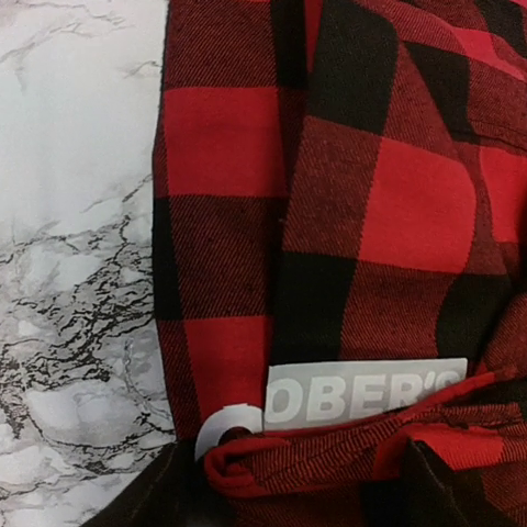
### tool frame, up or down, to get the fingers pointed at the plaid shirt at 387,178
Shift up.

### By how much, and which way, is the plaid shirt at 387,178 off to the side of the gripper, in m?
It's 0.025 m right.

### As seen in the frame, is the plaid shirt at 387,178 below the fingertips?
No.

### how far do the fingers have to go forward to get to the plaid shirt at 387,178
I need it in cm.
Looks like 3.7 cm.

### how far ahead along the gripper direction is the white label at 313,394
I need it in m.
About 0.024 m.

